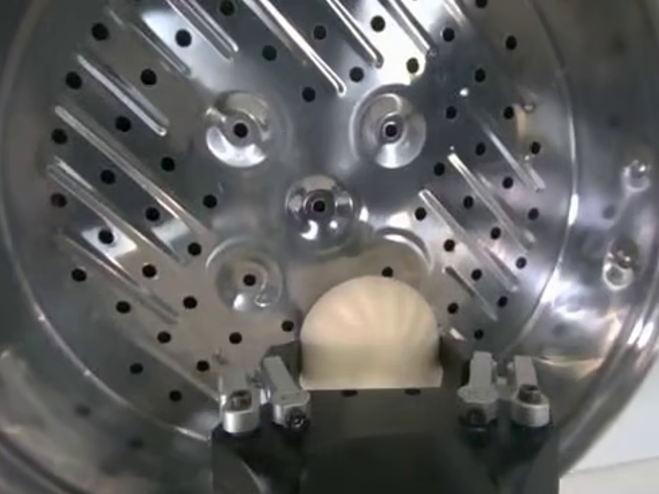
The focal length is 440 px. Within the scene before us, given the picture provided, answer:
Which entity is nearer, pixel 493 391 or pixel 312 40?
pixel 493 391

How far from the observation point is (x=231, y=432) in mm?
148

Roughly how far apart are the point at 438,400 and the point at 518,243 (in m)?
0.107

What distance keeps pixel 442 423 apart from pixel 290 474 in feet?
0.178

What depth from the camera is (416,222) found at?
0.736 feet

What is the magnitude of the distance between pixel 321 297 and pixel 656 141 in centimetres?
17.1

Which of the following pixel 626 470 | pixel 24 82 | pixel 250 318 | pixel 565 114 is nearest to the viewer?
pixel 24 82

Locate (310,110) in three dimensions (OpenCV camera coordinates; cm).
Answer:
(-0.9, -6.7, 22.0)

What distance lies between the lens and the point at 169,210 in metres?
0.208

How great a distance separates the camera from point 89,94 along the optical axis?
0.192m

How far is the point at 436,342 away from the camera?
8.97 inches

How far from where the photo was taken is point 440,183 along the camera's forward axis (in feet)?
0.704

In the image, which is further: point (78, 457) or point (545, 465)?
point (78, 457)

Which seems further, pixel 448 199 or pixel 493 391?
pixel 448 199

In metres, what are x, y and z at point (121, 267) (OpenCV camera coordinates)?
(-0.110, 0.011, 0.242)

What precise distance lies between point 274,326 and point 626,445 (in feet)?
1.609

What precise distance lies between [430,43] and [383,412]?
15.8 cm

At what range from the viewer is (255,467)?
13.3cm

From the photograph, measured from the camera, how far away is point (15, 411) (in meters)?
0.206

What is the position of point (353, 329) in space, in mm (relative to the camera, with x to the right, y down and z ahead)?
(13, 43, 228)

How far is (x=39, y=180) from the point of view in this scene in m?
0.237

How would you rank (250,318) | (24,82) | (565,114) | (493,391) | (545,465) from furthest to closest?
1. (250,318)
2. (565,114)
3. (24,82)
4. (493,391)
5. (545,465)

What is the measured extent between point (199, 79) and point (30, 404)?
16.9 centimetres
